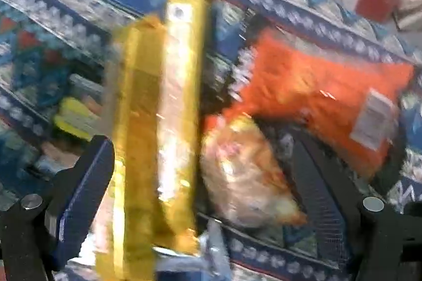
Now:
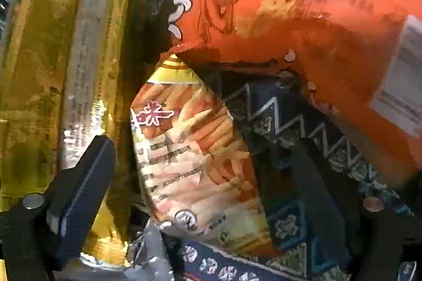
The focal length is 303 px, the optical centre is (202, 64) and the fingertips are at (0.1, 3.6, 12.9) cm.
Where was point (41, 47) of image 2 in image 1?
[142, 108]
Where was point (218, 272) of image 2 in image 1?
[257, 257]
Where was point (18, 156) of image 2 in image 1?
[133, 186]
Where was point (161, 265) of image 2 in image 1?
[218, 254]
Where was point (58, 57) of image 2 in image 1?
[154, 115]
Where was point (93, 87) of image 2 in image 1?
[181, 135]
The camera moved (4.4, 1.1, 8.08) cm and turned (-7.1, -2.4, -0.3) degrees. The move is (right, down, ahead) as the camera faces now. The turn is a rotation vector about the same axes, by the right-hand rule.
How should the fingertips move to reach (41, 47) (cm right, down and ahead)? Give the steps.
Same point in image 1: (142, 108)
Lens distortion: too large to triangulate
Estimated depth ≈ 13.0 cm
Right of the camera ≈ -7.7 cm
Down from the camera ≈ -0.8 cm
From the fingertips = (right, down, depth) - fingertips = (-7.7, -0.8, 13.0) - (0.1, 3.6, 12.9) = (-7.8, -4.4, 0.1) cm
Between the fingers? no
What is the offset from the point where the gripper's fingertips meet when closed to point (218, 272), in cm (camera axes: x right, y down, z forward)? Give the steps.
Same point in image 1: (257, 257)
Lens distortion: too large to triangulate
Estimated depth ≈ 14.6 cm
Right of the camera ≈ 1.0 cm
Down from the camera ≈ 12.1 cm
From the fingertips = (right, down, depth) - fingertips = (1.0, 12.1, 14.6) - (0.1, 3.6, 12.9) = (0.9, 8.5, 1.7) cm
Between the fingers? no
